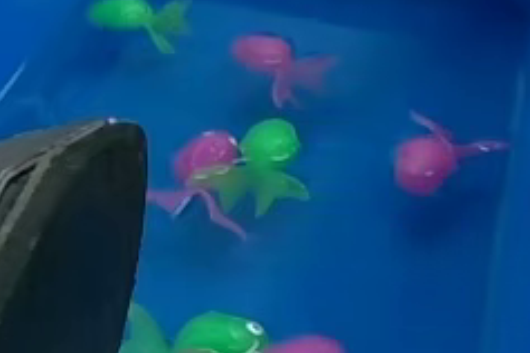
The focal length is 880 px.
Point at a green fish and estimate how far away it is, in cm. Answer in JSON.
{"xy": [124, 12], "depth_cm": 30.2}
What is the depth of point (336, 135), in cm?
27.8
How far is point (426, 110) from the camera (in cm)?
29.1
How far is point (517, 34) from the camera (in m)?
0.331
